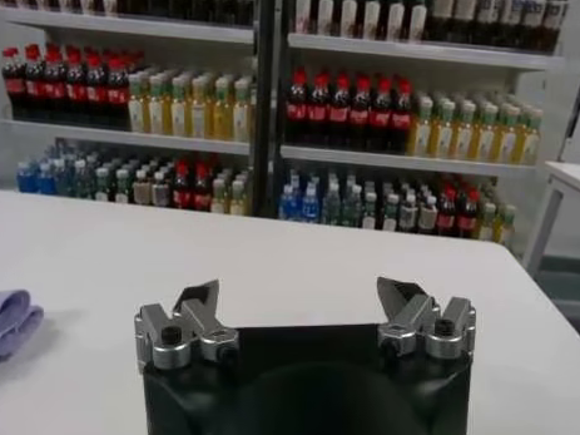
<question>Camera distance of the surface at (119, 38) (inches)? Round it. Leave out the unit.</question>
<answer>65</answer>
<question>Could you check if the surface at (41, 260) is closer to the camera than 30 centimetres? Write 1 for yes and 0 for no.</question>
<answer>0</answer>
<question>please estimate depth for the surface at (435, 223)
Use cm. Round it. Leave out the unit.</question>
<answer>150</answer>
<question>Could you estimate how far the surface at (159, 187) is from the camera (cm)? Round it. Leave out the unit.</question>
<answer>152</answer>
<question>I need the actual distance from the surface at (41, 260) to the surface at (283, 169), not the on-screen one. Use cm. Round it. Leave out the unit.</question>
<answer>104</answer>
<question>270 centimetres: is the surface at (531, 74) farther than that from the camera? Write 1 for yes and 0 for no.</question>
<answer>0</answer>
